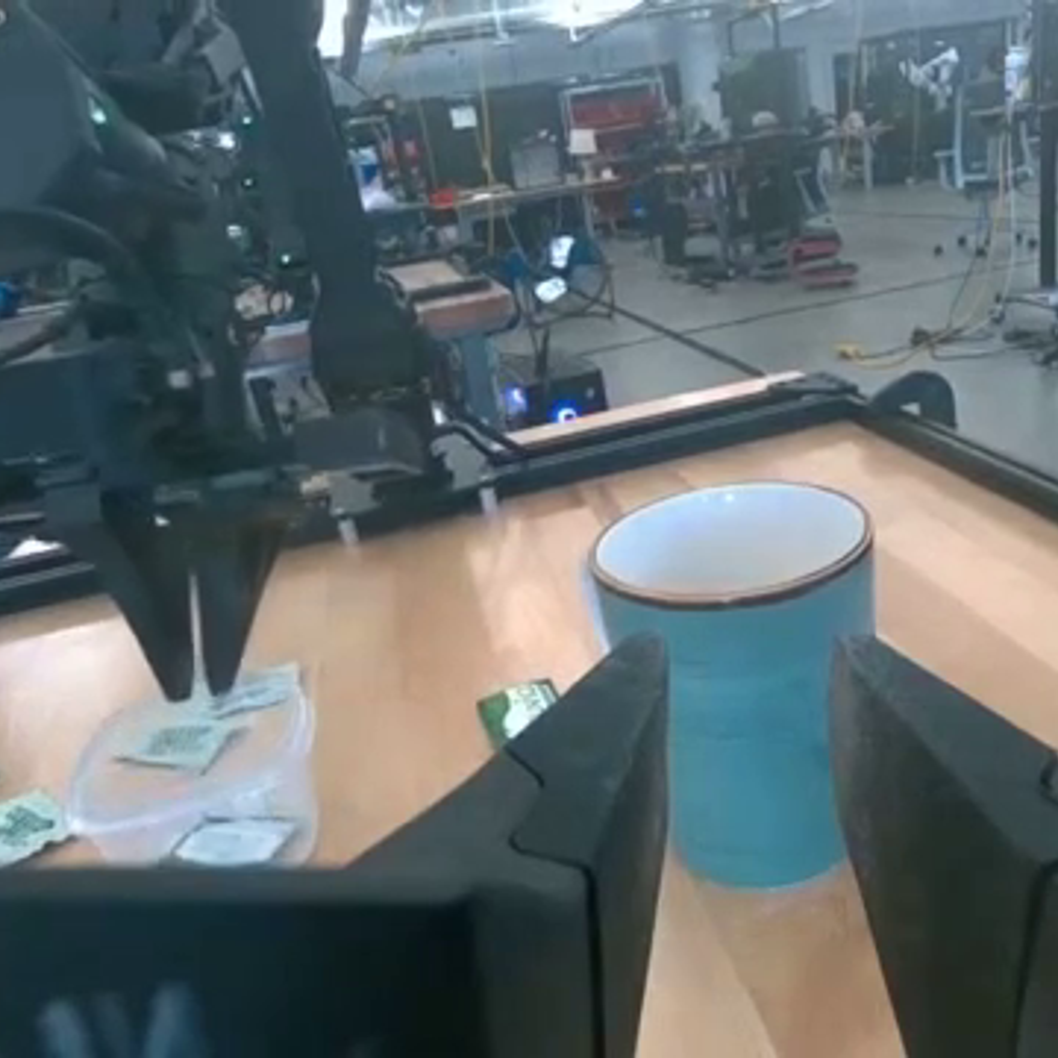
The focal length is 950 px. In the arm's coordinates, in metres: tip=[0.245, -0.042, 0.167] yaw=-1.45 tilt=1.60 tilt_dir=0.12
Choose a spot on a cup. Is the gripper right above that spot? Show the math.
Cup: pixel (733, 568)
Where the gripper would land: below the picture
Error right in the picture ≈ 0.002 m
Error up in the picture ≈ 0.179 m
Picture right, in the arm's axes = (cos(yaw), sin(yaw)) = (cos(-1.45), sin(-1.45)) = (0.121, -0.993)
Picture up, in the arm's axes = (-sin(yaw), cos(yaw)) = (0.993, 0.121)
Move = error right × picture right + error up × picture up = 0.002 × (0.121, -0.993) + 0.179 × (0.993, 0.121) = (0.178, 0.020) m
New position = tip + move = (0.245, -0.042) + (0.178, 0.020) = (0.423, -0.022) m
Length of the move = √(0.178² + 0.020²) = 0.179 m
Lined up (within 0.02 m)? 0.179 ≥ 0.02, so no
